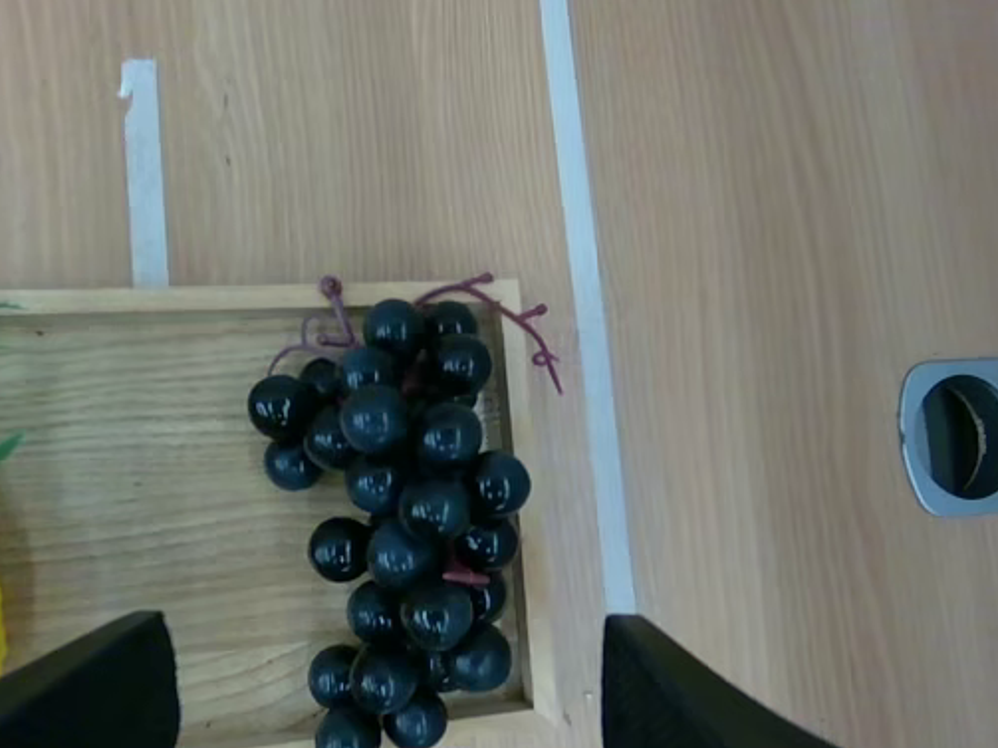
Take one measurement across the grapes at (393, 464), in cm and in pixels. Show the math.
Real size ~ 13.6 cm
Edges: (364, 318), (446, 728)
Apparent size = sqrt((446 - 364)**2 + (728 - 318)**2) = 418 px
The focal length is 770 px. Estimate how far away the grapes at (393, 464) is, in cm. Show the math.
Depth = focal length * real size / apparent size = 770 * 13.6 / 418 = 25.1 cm
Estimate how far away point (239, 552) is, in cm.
26.9
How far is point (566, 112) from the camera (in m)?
0.317
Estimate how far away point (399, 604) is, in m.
0.240
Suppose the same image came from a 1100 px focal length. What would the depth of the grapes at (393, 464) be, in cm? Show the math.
Depth = focal length * real size / apparent size = 1100 * 13.6 / 418 = 35.8 cm
